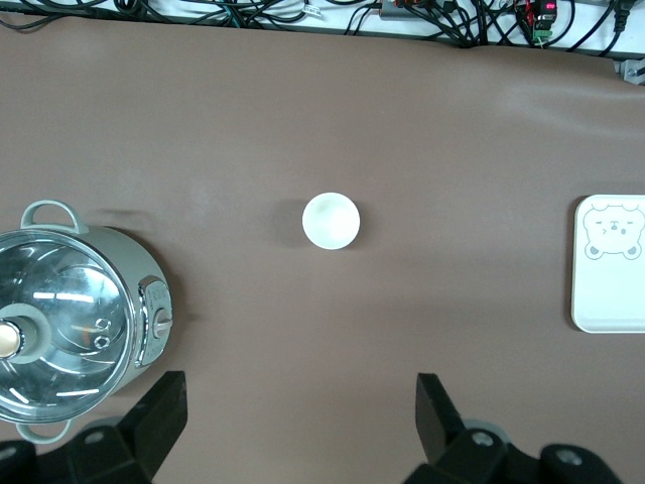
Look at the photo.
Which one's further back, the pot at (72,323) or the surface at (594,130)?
The surface at (594,130)
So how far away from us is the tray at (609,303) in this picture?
623 millimetres
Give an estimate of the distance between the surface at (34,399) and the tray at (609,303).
848 millimetres
